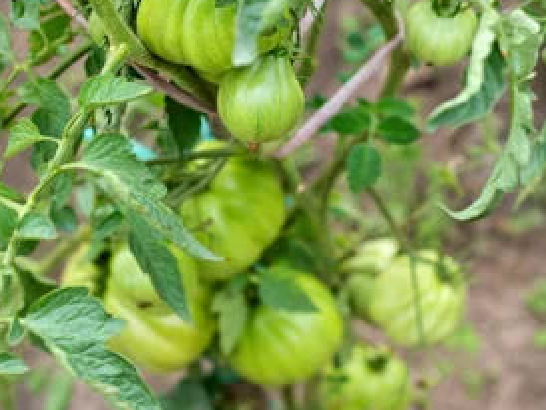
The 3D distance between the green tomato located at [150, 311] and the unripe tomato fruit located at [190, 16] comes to 8.8 in.
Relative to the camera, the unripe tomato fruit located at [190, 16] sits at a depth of 28.0 in.
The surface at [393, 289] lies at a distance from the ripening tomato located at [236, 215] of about 6.5 in.
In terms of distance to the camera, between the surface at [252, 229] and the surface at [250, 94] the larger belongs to the surface at [252, 229].
